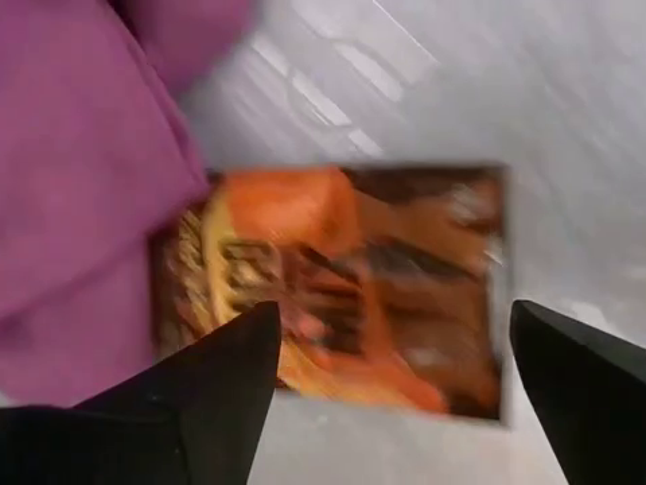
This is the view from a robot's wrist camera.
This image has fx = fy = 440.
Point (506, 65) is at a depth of one hundred fourteen millimetres.
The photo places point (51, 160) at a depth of one hundred thirty-one millimetres.
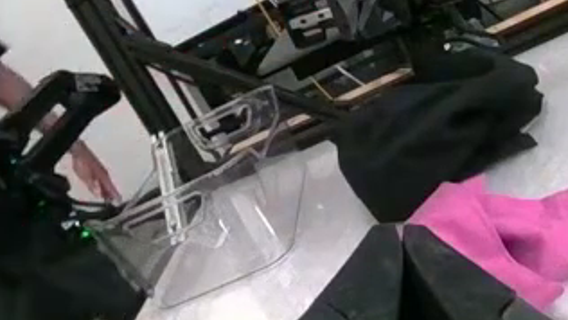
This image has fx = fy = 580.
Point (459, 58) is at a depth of five hundred twenty-three millimetres.
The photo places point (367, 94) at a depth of eight hundred thirty-two millimetres.
